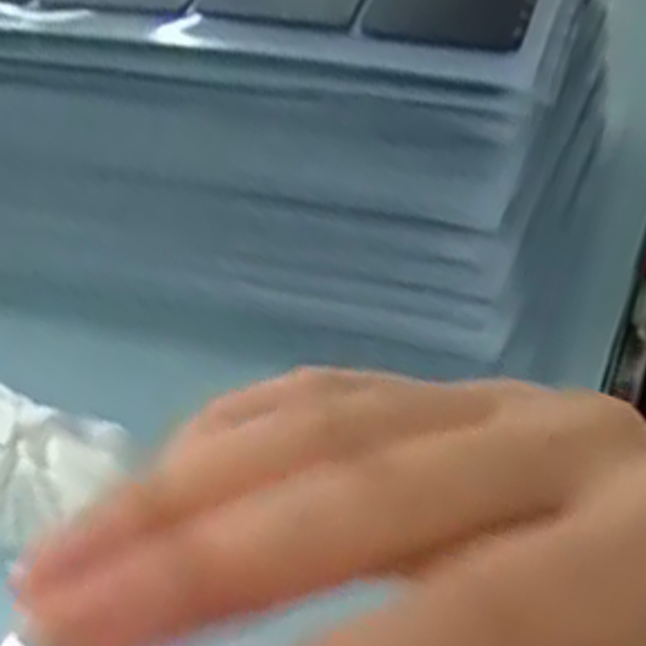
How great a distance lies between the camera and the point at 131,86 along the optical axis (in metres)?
0.453

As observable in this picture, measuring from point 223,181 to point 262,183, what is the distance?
1.4 cm

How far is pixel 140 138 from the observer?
463mm

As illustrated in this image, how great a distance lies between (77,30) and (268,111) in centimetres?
6.7

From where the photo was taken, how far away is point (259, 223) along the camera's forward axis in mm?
465

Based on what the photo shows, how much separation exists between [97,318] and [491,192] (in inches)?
6.33

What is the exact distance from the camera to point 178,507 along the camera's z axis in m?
0.201

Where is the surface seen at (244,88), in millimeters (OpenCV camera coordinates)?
(-24, -72, 440)

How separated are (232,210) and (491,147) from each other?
9.2cm

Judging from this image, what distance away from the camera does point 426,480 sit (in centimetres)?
20.7

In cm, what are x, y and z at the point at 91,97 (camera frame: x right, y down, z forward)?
(-7.4, -7.2, 46.1)

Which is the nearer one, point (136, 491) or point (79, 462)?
point (136, 491)

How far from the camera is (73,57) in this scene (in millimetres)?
455

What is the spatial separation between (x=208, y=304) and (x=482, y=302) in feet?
0.326

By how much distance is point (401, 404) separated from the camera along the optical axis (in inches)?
9.05

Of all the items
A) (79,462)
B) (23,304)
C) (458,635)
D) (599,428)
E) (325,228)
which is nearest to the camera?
(458,635)

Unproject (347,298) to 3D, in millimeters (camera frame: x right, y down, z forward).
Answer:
(8, -8, 468)

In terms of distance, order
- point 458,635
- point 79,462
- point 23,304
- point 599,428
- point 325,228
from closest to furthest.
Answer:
point 458,635, point 599,428, point 79,462, point 325,228, point 23,304

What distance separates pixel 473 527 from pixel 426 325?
262 millimetres

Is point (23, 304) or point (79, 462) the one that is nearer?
point (79, 462)

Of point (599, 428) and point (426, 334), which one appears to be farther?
point (426, 334)

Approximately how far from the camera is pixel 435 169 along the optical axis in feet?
1.416

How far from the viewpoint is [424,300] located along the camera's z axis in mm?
460
